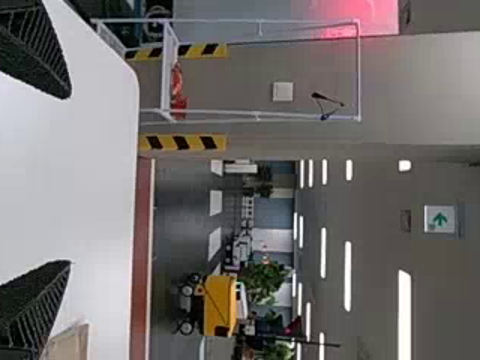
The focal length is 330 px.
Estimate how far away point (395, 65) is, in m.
1.977
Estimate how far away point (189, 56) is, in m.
2.237
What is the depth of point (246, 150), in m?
2.335
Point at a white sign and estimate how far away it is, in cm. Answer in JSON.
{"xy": [441, 221], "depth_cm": 271.0}
